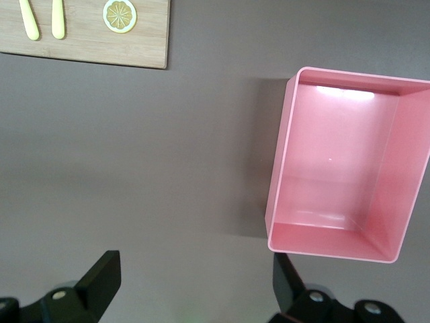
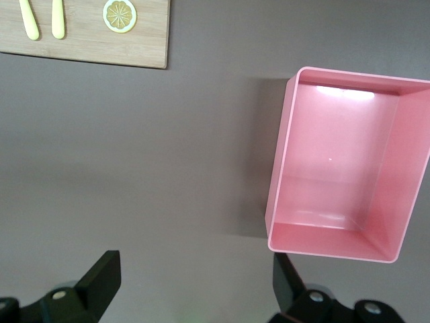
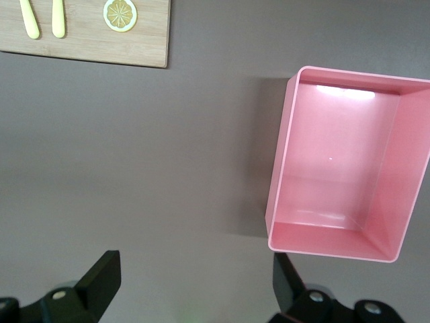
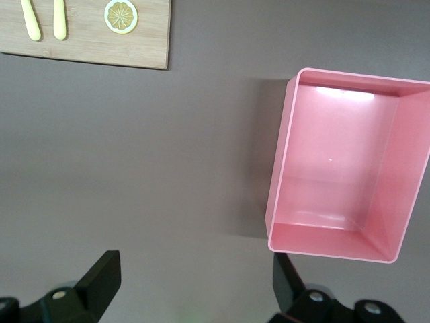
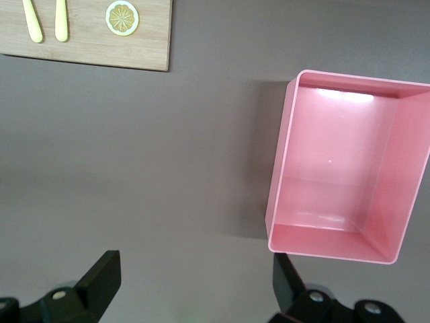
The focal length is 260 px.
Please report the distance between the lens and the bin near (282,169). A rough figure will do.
438 mm

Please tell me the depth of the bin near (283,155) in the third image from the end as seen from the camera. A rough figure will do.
429 mm

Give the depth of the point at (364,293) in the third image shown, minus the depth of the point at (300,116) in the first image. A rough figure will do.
92 mm

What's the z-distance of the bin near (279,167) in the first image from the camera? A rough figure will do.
465 mm

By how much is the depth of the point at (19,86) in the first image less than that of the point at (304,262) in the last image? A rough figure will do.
80 mm

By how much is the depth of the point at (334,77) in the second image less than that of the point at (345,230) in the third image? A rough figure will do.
123 mm

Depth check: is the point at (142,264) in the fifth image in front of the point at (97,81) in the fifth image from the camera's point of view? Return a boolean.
false

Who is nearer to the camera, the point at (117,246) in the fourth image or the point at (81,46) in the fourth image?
the point at (81,46) in the fourth image

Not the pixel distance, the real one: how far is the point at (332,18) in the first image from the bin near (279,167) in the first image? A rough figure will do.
288 mm

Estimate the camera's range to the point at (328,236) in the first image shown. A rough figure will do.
532 mm

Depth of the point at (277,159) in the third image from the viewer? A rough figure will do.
488 mm

